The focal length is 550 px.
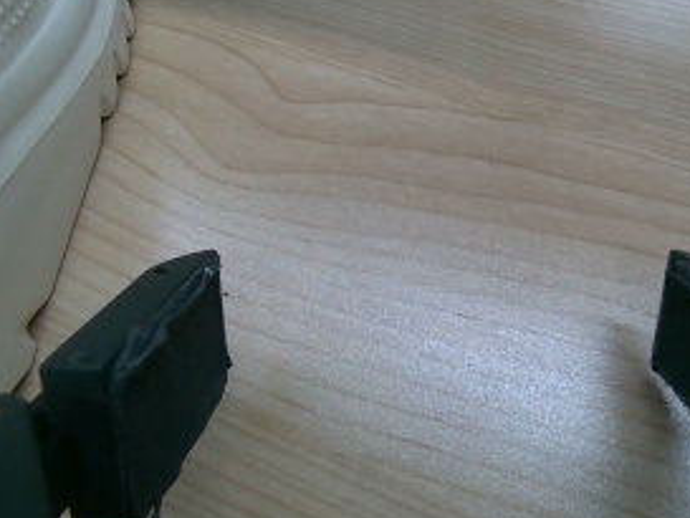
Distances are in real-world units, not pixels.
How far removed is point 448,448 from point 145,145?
0.110 m

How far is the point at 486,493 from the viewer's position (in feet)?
0.334

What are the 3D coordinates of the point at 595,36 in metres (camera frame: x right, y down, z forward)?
(0.070, -0.063, 0.147)

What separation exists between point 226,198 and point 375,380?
0.197 ft

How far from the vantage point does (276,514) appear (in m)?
0.106

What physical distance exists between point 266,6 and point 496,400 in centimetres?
13.5

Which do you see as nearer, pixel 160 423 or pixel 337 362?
pixel 160 423

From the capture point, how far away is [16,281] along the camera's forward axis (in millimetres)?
122

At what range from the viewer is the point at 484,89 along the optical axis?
14.4cm

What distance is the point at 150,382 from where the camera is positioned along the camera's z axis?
0.232 ft

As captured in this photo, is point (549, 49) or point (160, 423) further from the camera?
point (549, 49)

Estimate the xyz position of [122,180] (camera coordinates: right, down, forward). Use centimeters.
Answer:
(-5.7, -2.0, 14.7)

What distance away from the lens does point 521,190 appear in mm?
129

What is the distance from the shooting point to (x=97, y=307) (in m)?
0.132

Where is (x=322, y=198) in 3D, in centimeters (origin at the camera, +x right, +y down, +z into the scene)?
(-0.5, -1.5, 13.6)

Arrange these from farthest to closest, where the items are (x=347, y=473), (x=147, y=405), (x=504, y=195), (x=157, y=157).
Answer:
(x=157, y=157) > (x=504, y=195) > (x=347, y=473) > (x=147, y=405)

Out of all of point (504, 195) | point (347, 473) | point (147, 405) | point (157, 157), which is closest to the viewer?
point (147, 405)

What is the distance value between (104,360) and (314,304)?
6.3cm

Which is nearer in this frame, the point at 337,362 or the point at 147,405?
the point at 147,405

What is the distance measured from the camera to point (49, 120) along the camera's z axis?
13.4 centimetres

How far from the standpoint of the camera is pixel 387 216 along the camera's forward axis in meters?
0.131

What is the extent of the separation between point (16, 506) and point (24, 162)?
0.095m

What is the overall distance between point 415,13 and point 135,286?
4.75 inches
